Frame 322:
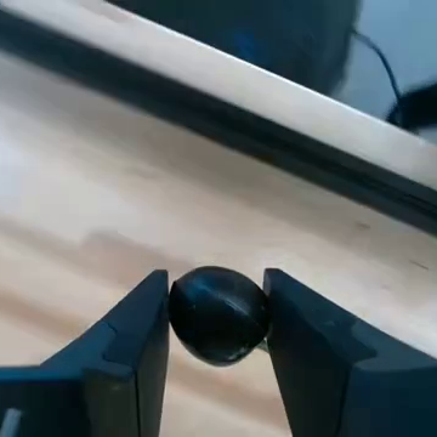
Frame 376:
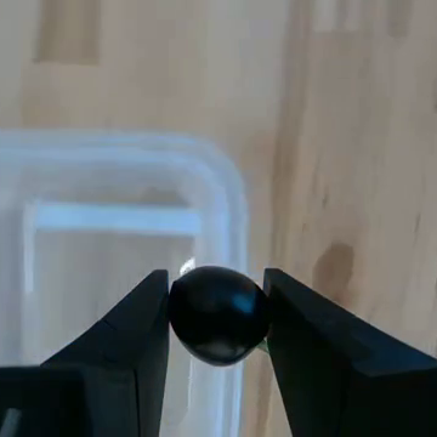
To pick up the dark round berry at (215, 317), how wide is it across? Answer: Roughly 0.9 inches.
